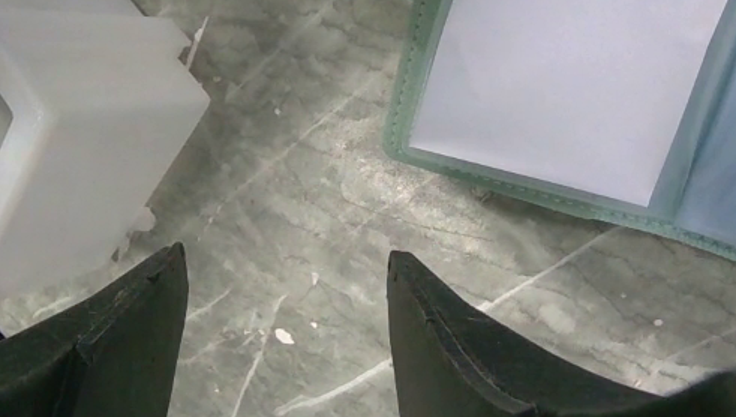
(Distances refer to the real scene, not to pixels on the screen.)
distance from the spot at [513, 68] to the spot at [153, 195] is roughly 6.3 inches
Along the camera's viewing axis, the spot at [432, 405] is 3.6 inches out.
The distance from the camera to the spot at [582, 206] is 6.7 inches.
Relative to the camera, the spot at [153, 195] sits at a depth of 10.2 inches.
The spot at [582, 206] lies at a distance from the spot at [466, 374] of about 4.1 inches.
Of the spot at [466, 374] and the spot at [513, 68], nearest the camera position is the spot at [466, 374].
